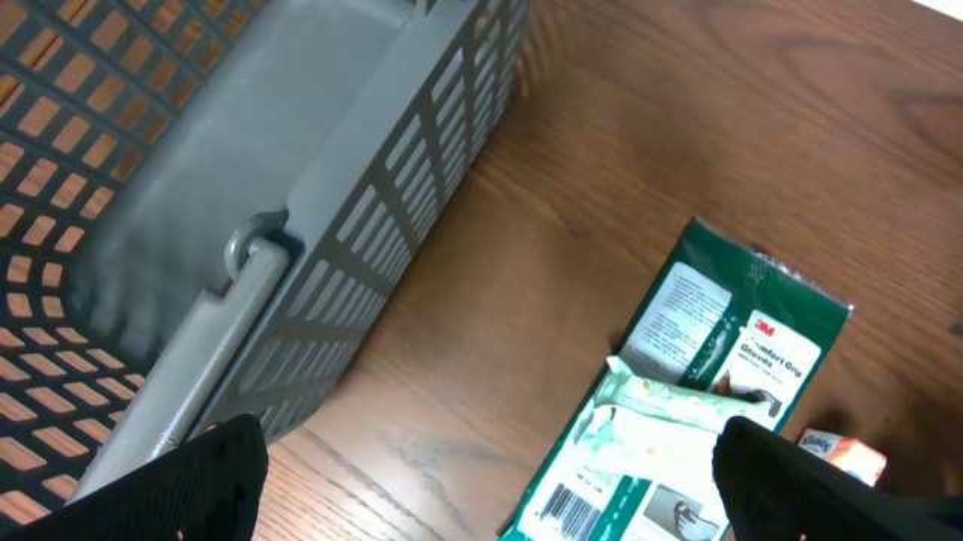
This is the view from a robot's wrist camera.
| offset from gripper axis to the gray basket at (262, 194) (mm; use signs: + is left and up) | +184, -48 |
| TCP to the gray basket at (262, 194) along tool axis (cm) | 32 |
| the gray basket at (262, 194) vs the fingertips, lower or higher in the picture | higher |
